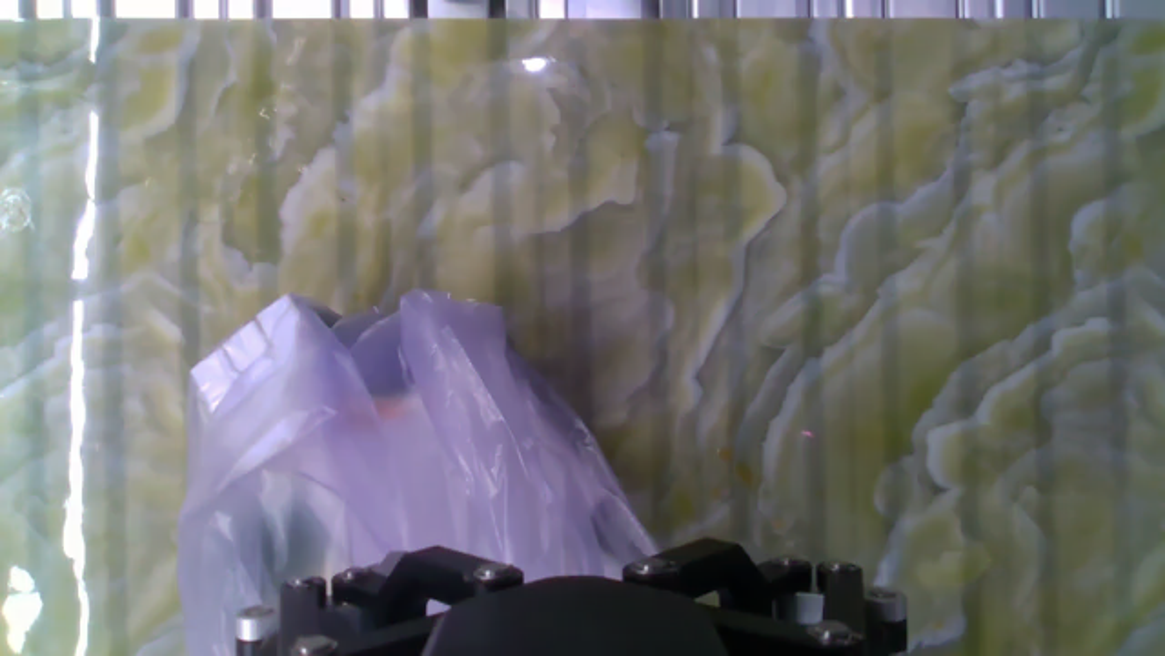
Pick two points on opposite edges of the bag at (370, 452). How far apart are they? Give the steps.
Physical size ≈ 16.5 cm
Opposite edges: (187, 489), (573, 412)
Size in pixels = √((573 − 187)² + (489 − 412)²) = 394 px
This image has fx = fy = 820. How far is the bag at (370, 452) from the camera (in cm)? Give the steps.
Distance from the camera = focal length × physical size / size in pixels = 820 × 16.5 / 394 = 34.3 cm
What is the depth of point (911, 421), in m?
0.43
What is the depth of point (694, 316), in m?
0.43
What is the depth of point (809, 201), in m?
0.43
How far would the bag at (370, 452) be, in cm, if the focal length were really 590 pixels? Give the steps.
Distance from the camera = focal length × physical size / size in pixels = 590 × 16.5 / 394 = 24.7 cm
